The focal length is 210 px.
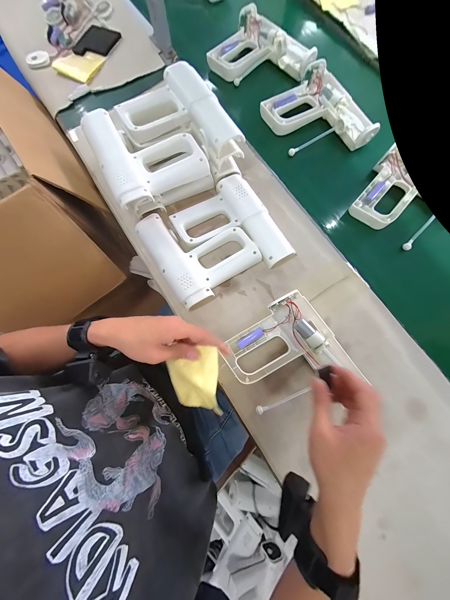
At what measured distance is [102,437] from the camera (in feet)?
0.876

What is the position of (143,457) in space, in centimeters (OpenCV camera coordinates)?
(-11.8, 22.7, 29.9)

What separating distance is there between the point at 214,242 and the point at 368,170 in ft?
1.322

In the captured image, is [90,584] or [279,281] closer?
[90,584]

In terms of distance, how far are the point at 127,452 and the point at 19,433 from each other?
12.7 cm

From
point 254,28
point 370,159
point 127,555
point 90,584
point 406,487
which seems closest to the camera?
point 90,584

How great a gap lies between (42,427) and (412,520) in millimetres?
546

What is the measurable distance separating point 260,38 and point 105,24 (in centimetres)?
41.8

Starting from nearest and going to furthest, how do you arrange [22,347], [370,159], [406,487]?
1. [22,347]
2. [406,487]
3. [370,159]

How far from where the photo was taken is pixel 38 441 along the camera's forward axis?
0.207 m

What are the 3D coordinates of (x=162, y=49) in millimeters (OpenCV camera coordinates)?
(-160, -646, 535)

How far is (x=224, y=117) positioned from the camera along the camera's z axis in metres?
0.424

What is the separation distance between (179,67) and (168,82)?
0.116 ft

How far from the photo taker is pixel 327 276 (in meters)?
0.409

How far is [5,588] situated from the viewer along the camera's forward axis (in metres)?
0.132

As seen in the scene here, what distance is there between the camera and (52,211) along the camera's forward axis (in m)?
0.347

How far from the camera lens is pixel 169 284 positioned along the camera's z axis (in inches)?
15.89

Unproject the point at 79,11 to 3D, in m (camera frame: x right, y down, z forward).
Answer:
(-0.393, -0.781, 0.562)

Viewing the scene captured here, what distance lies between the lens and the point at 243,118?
0.568 m

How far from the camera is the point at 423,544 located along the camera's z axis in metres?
0.320

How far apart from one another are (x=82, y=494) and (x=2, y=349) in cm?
23.7

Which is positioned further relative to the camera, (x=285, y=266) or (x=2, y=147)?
(x=2, y=147)
